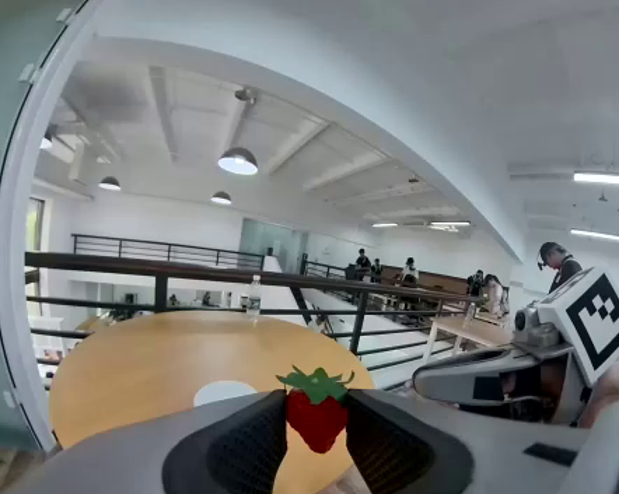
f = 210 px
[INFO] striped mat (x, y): Not found.
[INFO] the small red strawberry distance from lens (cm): 8
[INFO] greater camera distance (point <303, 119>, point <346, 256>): point <346, 256>
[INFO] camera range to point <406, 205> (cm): 640
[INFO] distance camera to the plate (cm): 42
